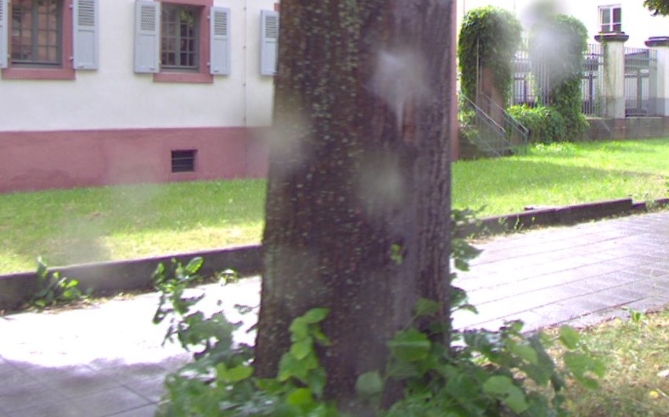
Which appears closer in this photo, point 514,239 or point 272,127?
point 514,239

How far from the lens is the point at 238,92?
58.3ft

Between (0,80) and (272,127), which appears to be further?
(272,127)

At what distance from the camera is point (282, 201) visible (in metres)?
11.7

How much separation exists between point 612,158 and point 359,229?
12.5m

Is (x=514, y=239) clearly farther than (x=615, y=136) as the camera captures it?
No

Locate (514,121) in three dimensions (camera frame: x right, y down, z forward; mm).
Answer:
(5066, -2386, 24014)

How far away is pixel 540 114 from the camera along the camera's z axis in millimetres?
24972

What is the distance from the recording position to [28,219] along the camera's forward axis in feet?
31.0

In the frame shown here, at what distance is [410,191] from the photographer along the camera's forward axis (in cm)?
1256

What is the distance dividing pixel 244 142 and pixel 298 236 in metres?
9.63

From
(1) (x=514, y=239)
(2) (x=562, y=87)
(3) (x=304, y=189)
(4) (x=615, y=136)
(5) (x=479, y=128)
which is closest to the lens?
(1) (x=514, y=239)

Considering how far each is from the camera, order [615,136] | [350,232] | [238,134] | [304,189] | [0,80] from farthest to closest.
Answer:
[615,136] > [238,134] > [0,80] > [304,189] > [350,232]

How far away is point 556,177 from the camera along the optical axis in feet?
49.3

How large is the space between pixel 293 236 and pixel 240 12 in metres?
9.93

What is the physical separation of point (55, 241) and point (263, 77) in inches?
425

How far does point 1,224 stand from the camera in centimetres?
933

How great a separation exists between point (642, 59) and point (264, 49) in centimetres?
2059

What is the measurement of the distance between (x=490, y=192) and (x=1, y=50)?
336 inches

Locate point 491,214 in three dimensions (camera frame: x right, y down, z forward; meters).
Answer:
(1.89, 0.06, 10.38)

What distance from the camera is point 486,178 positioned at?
1529cm

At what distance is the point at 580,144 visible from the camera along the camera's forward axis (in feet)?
76.2

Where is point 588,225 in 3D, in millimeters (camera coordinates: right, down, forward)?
(2855, 166, 9771)
